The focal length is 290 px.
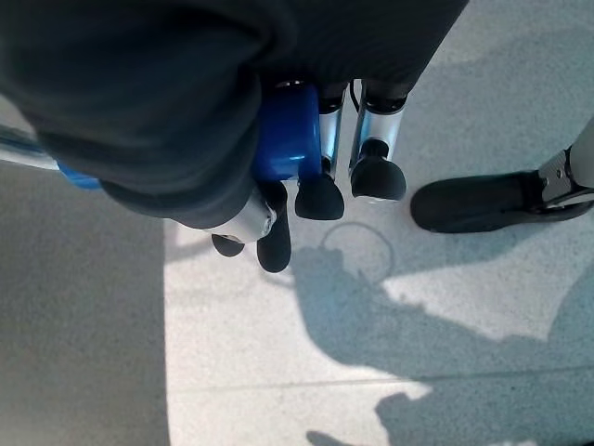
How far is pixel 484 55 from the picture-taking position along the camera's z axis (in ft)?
1.390

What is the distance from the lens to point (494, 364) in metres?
0.390

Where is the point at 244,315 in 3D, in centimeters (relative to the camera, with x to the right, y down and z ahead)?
(-5.8, 11.8, 44.3)

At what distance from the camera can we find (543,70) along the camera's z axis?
40.9 centimetres

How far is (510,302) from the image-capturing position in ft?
1.296

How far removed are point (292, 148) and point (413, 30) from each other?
1.69 inches

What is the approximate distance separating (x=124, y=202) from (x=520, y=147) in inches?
20.11

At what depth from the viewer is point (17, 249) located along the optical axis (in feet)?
1.788

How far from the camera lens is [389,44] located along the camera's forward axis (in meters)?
0.077

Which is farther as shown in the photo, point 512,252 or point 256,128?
point 512,252

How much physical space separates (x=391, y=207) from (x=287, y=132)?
0.369 metres

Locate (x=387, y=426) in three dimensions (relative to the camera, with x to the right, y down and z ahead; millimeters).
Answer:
(142, 256, 397)

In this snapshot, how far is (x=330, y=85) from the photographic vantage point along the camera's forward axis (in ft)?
0.339

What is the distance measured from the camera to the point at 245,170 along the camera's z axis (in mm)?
85

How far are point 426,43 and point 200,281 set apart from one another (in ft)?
1.431

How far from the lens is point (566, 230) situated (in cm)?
39.1

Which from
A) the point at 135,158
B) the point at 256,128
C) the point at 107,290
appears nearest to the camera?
the point at 135,158

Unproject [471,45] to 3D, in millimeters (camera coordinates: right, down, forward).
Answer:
(277, -282, 428)

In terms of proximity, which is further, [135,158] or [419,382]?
[419,382]

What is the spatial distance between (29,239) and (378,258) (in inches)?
24.23

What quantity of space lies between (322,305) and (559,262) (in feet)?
1.051

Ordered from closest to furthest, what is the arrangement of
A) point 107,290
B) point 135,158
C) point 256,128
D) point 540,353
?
point 135,158, point 256,128, point 540,353, point 107,290
